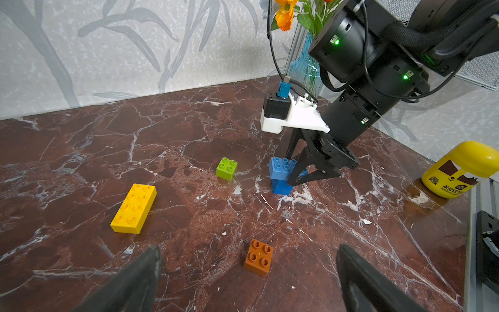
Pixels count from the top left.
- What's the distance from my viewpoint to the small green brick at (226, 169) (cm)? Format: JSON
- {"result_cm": 32.7}
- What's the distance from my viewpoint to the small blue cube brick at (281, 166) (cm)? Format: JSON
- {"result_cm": 30.5}
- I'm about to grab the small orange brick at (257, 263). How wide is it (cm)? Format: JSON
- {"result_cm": 3.1}
